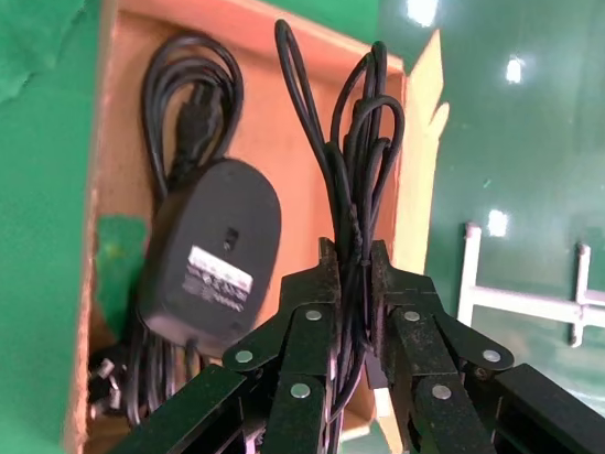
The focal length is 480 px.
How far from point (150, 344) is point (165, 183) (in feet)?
0.287

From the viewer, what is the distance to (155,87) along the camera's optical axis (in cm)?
26.3

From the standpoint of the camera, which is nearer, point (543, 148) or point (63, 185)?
point (63, 185)

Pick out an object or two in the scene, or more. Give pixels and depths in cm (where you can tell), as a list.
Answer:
- power cord (180, 98)
- box (292, 153): 32.5 cm
- mouse (213, 252)

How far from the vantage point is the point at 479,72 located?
57.70 inches

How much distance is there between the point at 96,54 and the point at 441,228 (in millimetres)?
1284

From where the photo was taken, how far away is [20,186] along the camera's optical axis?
0.234m

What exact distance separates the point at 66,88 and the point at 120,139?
34mm

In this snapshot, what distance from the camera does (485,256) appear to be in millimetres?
1541

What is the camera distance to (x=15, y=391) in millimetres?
236

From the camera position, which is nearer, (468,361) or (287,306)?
(468,361)

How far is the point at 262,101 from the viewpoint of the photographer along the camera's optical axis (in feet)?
1.013

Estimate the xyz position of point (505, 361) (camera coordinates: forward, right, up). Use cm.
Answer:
(9.5, 4.1, -2.7)

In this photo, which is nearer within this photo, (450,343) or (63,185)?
(450,343)

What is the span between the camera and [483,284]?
60.94 inches

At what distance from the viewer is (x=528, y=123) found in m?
1.620

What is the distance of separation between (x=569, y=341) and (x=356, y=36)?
185.4cm

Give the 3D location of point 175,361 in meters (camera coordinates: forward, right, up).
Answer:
(0.276, -0.073, -0.078)
